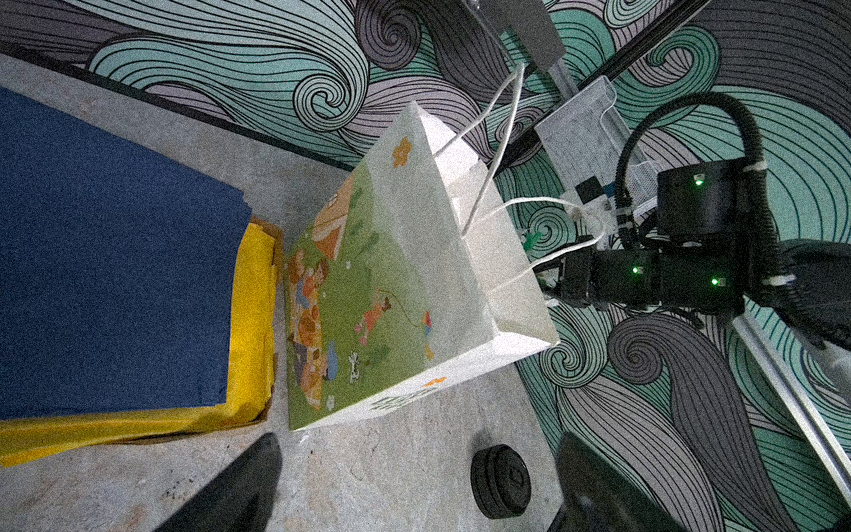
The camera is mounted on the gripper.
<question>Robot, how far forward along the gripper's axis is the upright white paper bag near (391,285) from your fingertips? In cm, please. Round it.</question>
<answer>Roughly 16 cm ahead of the tips.</answer>
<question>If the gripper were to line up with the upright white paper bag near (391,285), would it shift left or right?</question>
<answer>Should be left.</answer>
